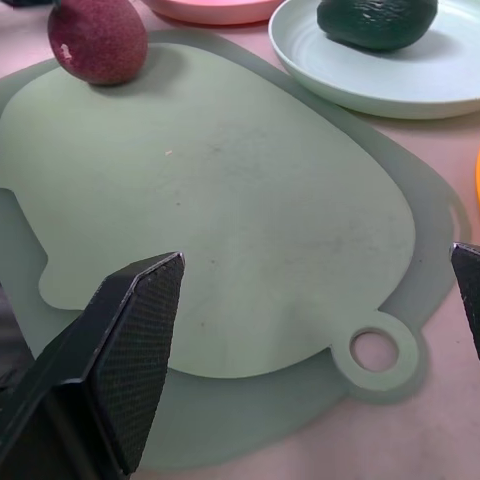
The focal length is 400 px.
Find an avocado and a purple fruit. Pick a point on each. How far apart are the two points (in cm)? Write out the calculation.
Avocado: at (379, 25), depth ≈ 26.9 cm
Purple fruit: at (97, 35), depth ≈ 23.9 cm
Offset in the image plane ≈ 18.2 cm
Depth offset = 26.9 − 23.9 = 3.0 cm
Total distance = √(offset in the image plane² + depth offset²) = √(18.2² + 3.0²) = 18.4 cm
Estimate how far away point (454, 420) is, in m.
0.14
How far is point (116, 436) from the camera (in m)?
0.06
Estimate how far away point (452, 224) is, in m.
0.20
